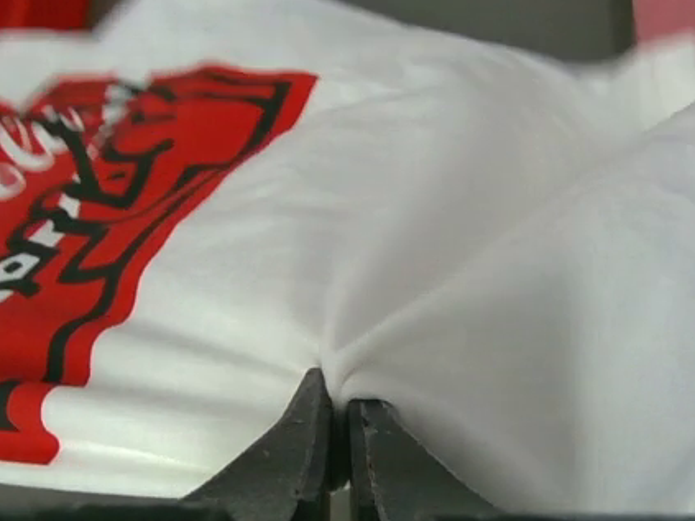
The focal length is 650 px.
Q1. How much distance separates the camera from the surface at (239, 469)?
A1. 8.7 cm

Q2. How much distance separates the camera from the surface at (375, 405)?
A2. 11.5 cm

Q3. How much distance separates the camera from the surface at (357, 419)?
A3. 10.8 cm

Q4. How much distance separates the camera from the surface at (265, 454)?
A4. 9.1 cm

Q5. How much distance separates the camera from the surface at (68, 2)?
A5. 58.1 cm

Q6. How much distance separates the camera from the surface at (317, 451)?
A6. 9.4 cm

